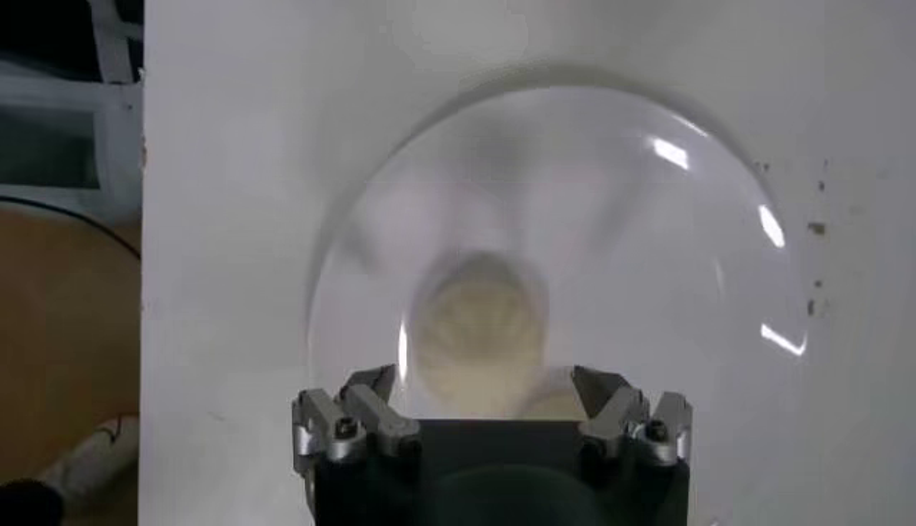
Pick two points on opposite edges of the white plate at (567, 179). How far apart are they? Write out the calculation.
Real size: about 30.5 cm
Edges: (361, 198), (802, 359)
Size in the image = sqrt((802 - 361)^2 + (359 - 198)^2) = 469 px
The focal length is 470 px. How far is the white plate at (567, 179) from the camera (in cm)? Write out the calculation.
Distance from the camera = focal length * real size / size in the image = 470 * 30.5 / 469 = 30.6 cm
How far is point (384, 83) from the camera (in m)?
0.291
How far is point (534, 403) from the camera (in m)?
0.312
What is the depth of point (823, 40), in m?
0.319
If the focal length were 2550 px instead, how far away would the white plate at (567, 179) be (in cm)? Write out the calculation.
Distance from the camera = focal length * real size / size in the image = 2550 * 30.5 / 469 = 165.8 cm
